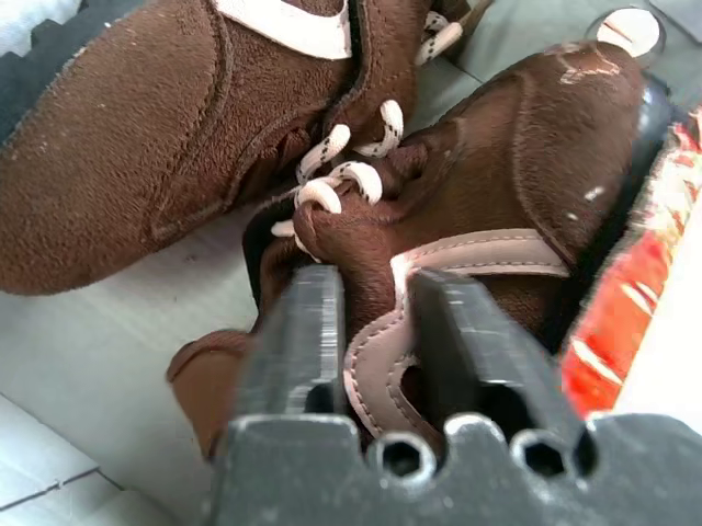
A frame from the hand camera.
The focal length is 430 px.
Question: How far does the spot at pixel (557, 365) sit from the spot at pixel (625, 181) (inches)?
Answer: Looks like 1.8 in.

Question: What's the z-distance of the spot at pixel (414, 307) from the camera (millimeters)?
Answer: Approximately 95 mm.

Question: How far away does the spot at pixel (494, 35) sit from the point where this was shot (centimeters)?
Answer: Depth: 16.2 cm.

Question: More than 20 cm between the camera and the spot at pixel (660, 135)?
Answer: nope

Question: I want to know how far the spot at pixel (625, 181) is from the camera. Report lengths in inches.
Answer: 3.7 in, roughly.

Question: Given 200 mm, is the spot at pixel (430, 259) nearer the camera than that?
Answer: yep

